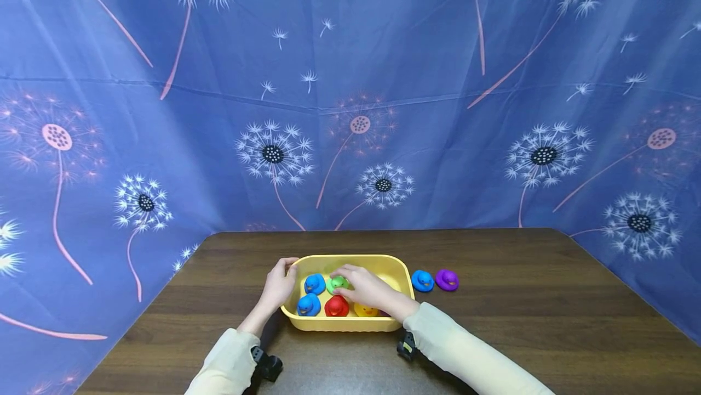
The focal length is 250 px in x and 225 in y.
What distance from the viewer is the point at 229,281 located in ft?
1.910

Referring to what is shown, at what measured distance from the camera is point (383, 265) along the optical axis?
0.567m

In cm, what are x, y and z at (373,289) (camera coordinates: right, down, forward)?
(5.2, 17.5, 43.8)

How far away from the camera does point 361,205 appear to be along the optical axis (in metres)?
0.685

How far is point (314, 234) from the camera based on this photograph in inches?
29.56

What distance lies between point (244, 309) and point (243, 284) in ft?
0.198

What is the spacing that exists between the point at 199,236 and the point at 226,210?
11.3 centimetres

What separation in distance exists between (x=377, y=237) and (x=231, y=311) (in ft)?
1.325

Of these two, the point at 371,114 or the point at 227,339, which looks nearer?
the point at 227,339

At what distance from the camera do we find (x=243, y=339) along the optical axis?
370 mm

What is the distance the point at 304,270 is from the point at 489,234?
532mm

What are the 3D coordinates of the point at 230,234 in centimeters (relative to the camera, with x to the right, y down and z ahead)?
(-34.1, 12.2, 76.4)

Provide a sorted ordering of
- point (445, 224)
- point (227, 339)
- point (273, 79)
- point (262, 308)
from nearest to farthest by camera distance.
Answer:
point (227, 339)
point (262, 308)
point (273, 79)
point (445, 224)

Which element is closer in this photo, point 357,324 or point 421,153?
point 357,324

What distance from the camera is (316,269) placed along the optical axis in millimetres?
575

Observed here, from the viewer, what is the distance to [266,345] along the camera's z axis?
0.460 meters

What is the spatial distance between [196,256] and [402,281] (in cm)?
53.7

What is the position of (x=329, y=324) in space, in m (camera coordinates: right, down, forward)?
(-0.025, 0.245, 0.445)

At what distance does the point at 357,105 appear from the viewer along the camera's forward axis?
50.4 cm

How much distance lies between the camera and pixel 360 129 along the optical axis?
53.8 centimetres

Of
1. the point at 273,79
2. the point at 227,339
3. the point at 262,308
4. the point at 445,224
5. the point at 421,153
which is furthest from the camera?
the point at 445,224

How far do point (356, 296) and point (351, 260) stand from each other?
5.24 inches

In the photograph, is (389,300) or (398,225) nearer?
(389,300)
